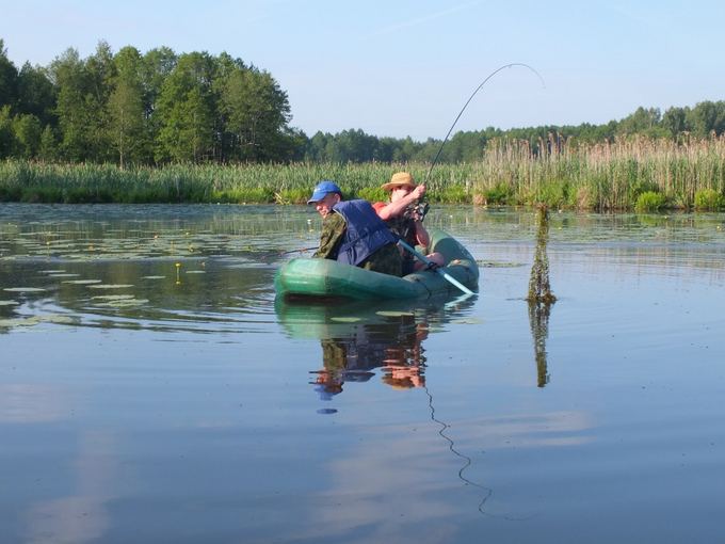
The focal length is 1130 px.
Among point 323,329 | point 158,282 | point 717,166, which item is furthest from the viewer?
point 717,166

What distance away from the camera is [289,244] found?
55.7 feet

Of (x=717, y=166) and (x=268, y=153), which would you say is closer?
(x=717, y=166)

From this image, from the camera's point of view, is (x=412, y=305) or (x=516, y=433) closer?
(x=516, y=433)

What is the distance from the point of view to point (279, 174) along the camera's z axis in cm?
3981

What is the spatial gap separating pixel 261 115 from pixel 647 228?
5632 centimetres

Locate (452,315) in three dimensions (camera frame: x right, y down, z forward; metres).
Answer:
(0.72, 0.35, 9.09)

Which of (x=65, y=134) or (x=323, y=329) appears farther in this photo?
(x=65, y=134)

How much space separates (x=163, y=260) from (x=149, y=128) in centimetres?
6314

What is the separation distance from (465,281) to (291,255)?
4910 mm

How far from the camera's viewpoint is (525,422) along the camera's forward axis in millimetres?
5078

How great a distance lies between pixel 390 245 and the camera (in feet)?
32.4

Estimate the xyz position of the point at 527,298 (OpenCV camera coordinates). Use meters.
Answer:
(1.47, 0.23, 10.10)

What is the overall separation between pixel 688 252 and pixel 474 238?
403 cm

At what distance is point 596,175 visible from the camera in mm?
28109

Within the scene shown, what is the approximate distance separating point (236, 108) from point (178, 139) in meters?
4.28

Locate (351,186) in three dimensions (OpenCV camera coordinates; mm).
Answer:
(-364, -2788, 36812)

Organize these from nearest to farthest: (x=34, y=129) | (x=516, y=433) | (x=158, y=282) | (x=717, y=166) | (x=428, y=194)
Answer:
(x=516, y=433) → (x=158, y=282) → (x=717, y=166) → (x=428, y=194) → (x=34, y=129)

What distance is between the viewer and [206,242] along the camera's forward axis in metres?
17.5

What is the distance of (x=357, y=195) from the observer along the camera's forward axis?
3603 cm

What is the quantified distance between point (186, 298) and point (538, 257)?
3103 mm

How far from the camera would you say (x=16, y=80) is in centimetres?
7569

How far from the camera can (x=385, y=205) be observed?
10.4 m
